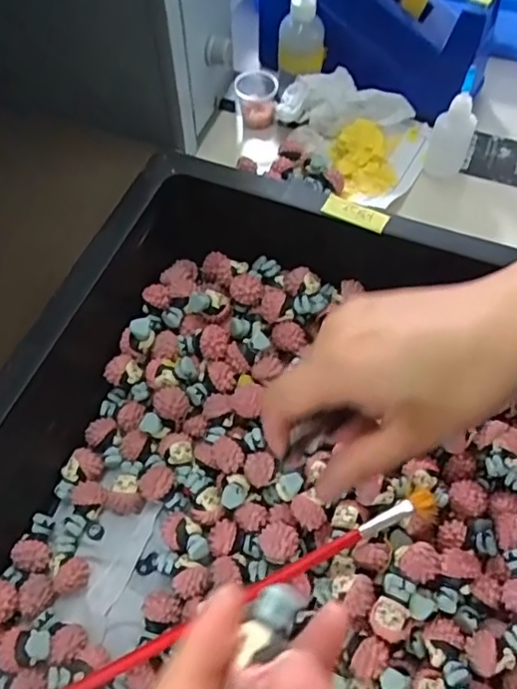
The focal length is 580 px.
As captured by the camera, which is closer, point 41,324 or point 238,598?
point 238,598

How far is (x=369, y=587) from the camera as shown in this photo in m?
0.28

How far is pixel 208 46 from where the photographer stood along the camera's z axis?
0.47 metres

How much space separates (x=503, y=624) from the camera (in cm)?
27.7

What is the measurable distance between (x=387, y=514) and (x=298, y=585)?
5.9cm

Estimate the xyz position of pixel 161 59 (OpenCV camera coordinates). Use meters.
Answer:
(-0.070, -0.207, 0.430)

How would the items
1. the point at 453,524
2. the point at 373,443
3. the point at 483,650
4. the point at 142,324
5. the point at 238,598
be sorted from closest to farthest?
the point at 238,598 → the point at 373,443 → the point at 483,650 → the point at 453,524 → the point at 142,324

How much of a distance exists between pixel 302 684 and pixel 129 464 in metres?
0.22

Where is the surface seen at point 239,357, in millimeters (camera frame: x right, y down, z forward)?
(-11, 8, 349)

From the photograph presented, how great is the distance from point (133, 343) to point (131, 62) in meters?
0.24

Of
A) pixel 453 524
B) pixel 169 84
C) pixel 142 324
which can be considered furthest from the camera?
pixel 169 84

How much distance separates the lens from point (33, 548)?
12.32 inches

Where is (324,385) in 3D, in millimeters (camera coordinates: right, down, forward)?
(26, 16, 226)

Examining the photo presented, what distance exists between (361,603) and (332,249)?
0.665 feet

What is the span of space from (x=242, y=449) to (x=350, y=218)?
0.15m

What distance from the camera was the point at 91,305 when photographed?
34.4 cm

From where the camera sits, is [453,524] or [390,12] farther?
[390,12]

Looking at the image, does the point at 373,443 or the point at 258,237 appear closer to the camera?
the point at 373,443

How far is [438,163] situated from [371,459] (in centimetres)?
34.7

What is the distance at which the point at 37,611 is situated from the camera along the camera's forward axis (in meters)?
0.30

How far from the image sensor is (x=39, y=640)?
0.930 ft

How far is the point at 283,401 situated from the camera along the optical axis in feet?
0.76

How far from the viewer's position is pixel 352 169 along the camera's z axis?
0.48 m
